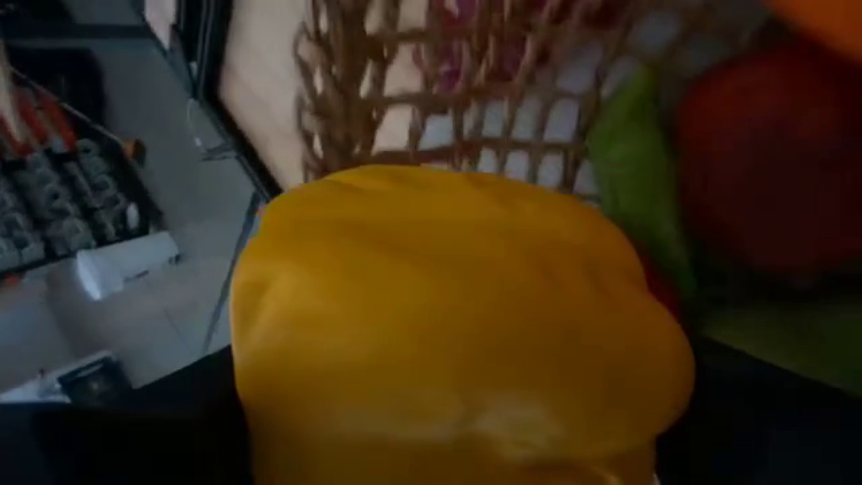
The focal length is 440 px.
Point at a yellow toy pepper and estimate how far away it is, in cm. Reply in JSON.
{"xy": [462, 354], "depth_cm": 6.2}
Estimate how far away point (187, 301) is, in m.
3.987
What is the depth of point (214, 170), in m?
2.773
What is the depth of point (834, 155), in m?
0.118
